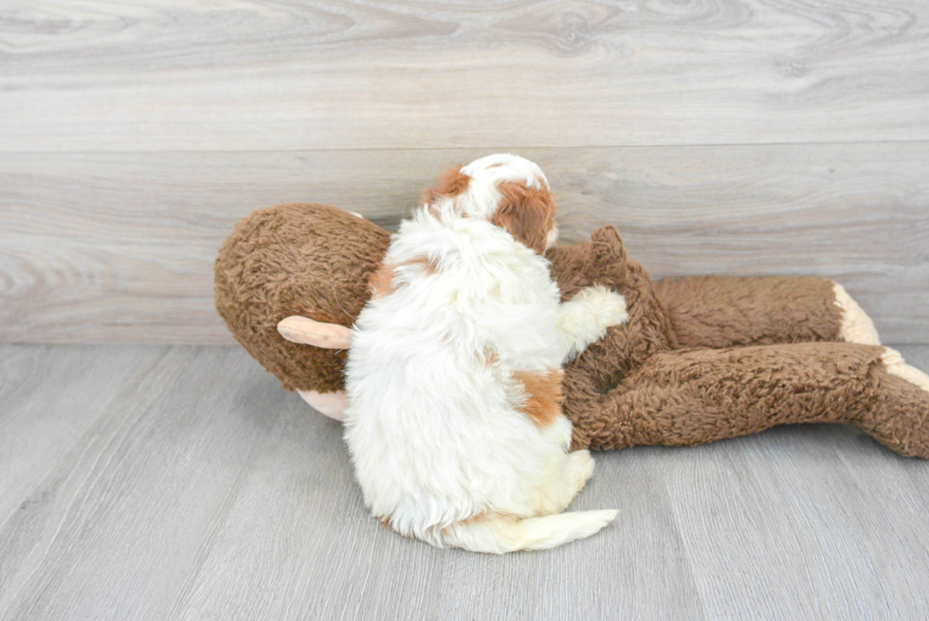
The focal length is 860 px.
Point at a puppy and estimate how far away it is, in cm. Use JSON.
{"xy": [473, 371], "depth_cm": 60.8}
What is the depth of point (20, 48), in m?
0.777
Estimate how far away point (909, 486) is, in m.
0.663
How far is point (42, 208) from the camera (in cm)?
84.0
